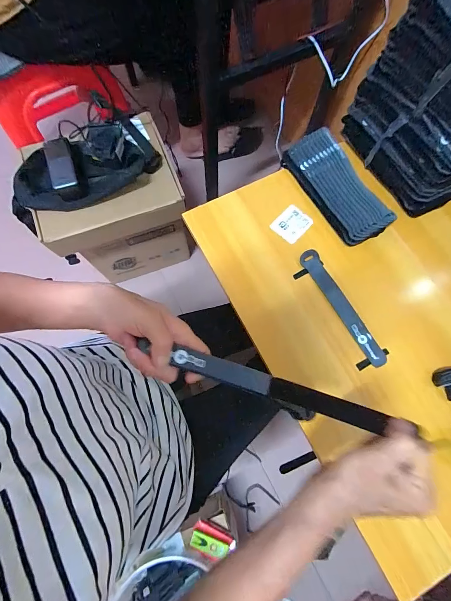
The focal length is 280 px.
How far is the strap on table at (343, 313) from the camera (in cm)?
43.3
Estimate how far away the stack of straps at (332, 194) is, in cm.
47.0
